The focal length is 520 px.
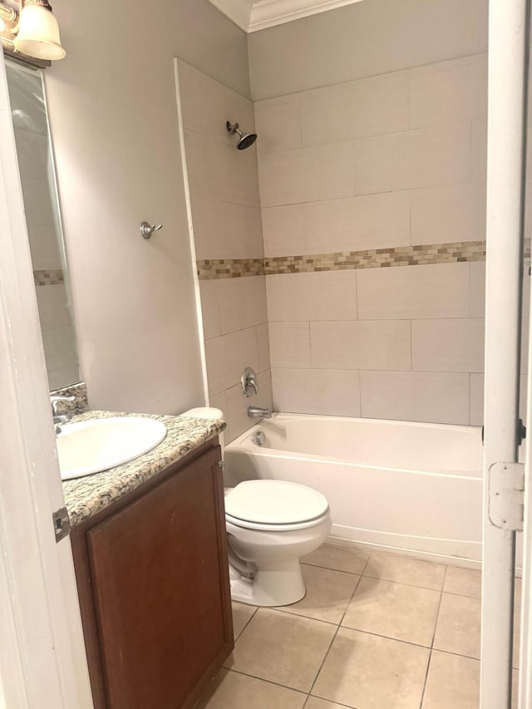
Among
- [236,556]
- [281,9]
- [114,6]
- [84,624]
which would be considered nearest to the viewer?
[84,624]

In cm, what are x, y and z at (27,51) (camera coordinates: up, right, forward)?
(88, -69, 152)

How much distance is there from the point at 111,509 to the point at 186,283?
1406mm

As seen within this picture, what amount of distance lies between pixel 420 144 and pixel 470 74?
0.37m

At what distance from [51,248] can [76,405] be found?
53 cm

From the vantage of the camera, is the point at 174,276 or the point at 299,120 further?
the point at 299,120

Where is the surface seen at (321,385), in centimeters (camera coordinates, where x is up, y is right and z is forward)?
(-19, 33, 315)

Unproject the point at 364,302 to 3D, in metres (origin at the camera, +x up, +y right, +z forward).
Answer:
(0.30, 0.56, 2.95)

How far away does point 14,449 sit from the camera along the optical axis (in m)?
0.74

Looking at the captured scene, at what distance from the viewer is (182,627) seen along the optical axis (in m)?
1.48

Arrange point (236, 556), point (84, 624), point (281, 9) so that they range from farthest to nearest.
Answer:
1. point (281, 9)
2. point (236, 556)
3. point (84, 624)

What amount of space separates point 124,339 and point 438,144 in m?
1.86

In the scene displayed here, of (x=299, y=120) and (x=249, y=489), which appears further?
(x=299, y=120)

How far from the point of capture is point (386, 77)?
2.71 m

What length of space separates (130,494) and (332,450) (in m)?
1.98

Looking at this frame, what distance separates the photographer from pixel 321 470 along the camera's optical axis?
257 centimetres

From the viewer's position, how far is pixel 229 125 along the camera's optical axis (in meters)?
2.73

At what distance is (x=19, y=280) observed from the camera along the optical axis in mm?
745

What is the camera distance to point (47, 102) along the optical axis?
5.51ft

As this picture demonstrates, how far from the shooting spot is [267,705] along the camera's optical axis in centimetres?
166

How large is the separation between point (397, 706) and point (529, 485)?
4.52 ft

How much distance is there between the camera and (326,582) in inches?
89.9
